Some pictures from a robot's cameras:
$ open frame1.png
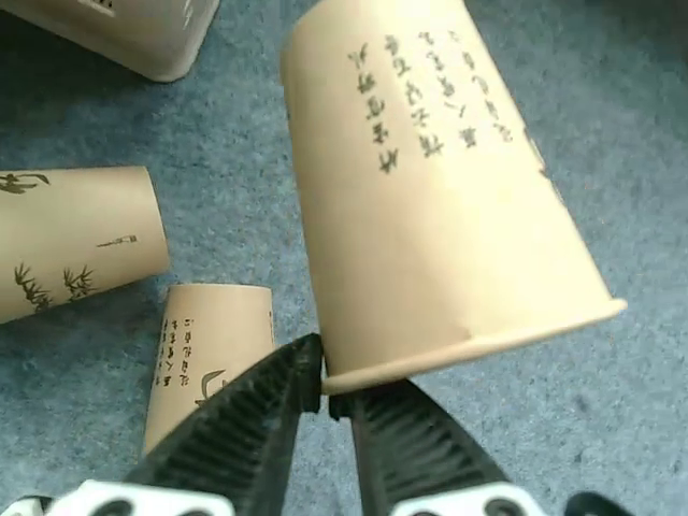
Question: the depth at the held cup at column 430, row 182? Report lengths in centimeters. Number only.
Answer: 9.9

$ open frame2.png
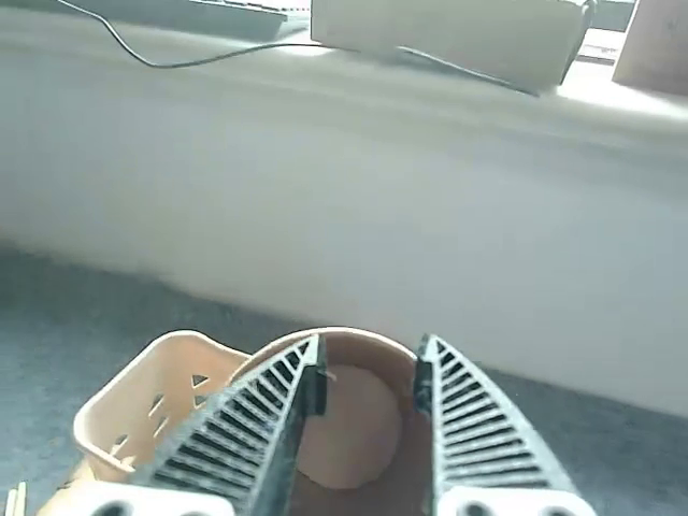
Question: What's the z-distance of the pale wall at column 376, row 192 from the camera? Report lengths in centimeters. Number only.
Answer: 42.1

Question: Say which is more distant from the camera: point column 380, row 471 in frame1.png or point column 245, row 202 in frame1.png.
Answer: point column 245, row 202 in frame1.png

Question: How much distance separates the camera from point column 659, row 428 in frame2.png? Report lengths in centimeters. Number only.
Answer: 43.0

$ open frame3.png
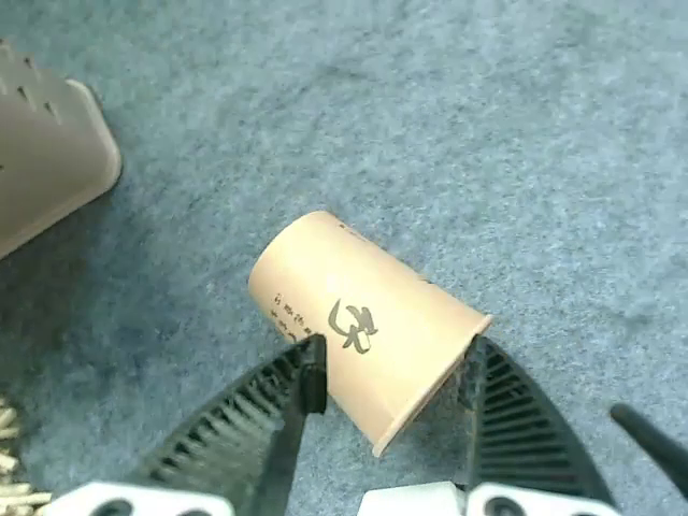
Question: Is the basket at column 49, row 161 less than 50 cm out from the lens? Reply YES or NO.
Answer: YES

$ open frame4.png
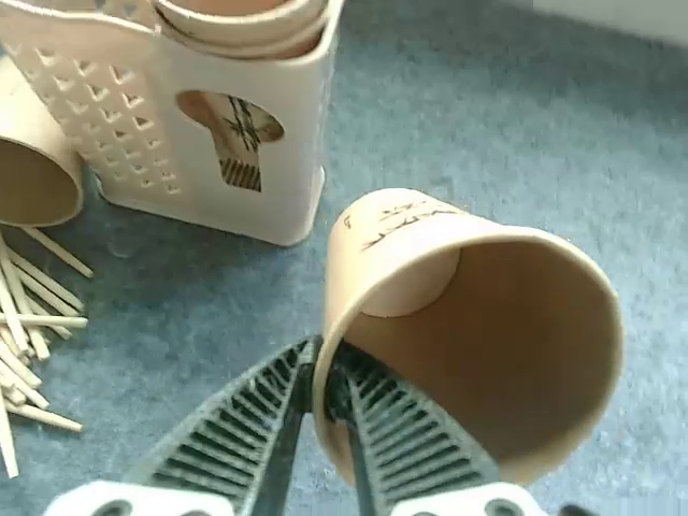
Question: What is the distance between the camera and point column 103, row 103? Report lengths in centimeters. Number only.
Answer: 22.7

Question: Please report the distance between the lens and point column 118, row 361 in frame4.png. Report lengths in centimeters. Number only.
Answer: 28.1

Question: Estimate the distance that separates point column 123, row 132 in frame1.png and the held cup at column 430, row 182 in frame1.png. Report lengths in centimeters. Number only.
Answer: 22.6

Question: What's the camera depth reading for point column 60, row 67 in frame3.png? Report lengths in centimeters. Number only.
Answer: 28.2

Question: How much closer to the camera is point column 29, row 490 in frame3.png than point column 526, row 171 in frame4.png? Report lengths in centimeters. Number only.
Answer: 12.5

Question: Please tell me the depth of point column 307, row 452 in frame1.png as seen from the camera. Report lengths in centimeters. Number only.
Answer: 29.7

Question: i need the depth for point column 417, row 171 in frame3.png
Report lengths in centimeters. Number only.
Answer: 24.6

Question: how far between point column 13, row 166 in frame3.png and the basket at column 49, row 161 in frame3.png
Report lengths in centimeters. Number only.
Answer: 1.6

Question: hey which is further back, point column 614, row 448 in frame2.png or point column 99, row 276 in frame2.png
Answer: point column 99, row 276 in frame2.png

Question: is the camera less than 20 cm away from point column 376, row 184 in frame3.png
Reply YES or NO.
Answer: NO

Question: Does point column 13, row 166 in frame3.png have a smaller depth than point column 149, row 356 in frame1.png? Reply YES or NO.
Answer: YES

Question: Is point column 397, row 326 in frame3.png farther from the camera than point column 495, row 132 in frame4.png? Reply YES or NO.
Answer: NO

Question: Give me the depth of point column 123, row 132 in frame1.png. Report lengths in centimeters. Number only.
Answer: 26.6

